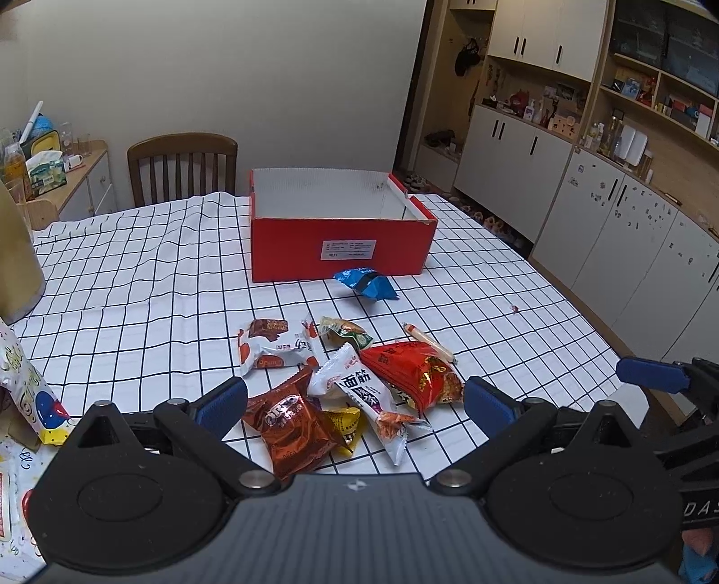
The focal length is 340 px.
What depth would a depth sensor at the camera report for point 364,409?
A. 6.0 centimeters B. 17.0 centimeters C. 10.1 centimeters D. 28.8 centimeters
D. 28.8 centimeters
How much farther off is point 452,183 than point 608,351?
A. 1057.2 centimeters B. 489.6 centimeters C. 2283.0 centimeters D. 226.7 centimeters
D. 226.7 centimeters
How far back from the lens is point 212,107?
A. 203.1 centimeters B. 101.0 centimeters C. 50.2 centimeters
B. 101.0 centimeters
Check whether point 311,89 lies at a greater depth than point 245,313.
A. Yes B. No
A. Yes
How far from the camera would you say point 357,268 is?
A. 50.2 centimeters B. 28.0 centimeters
A. 50.2 centimeters
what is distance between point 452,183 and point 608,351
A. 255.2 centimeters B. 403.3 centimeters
A. 255.2 centimeters
